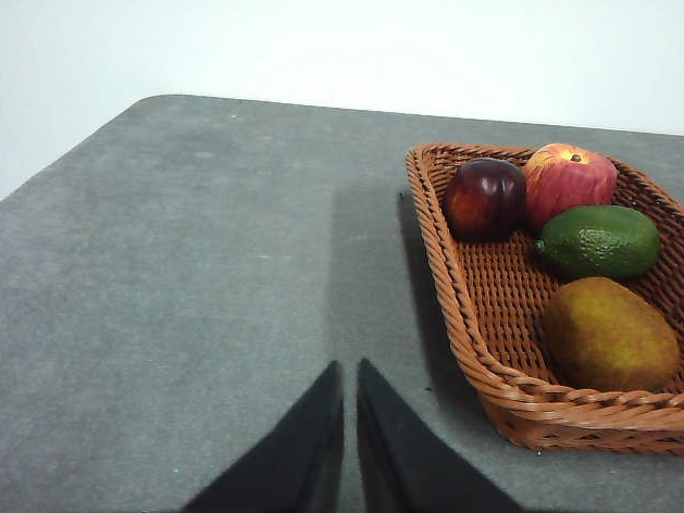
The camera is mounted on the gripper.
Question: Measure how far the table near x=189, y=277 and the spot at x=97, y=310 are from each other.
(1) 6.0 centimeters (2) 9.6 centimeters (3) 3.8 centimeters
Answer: (1) 6.0 centimeters

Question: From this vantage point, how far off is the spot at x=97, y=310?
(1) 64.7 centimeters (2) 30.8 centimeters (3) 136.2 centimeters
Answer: (2) 30.8 centimeters

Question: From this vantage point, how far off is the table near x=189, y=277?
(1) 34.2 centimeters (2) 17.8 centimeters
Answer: (1) 34.2 centimeters

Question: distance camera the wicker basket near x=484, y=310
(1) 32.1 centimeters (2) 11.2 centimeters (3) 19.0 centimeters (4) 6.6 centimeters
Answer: (1) 32.1 centimeters

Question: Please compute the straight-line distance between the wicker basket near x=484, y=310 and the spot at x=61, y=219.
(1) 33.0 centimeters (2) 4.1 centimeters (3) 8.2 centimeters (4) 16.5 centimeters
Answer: (1) 33.0 centimeters

